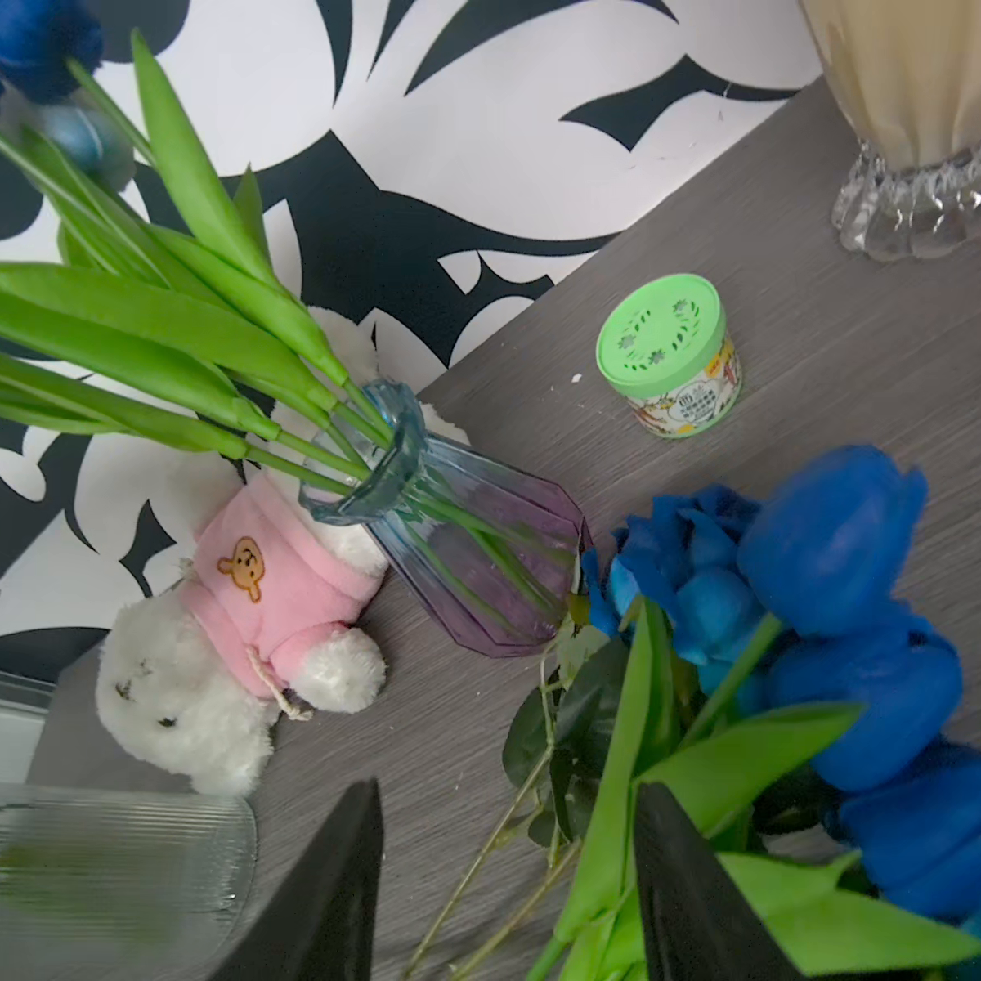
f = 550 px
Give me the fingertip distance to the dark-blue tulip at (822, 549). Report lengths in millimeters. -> 83 mm from the fingertips.
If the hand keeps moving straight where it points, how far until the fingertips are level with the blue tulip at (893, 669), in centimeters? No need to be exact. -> 4 cm forward.
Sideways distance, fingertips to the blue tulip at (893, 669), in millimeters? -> Maybe 85 mm to the right.
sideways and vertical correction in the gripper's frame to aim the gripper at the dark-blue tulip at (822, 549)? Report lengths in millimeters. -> Move the gripper 66 mm to the right and 21 mm up.
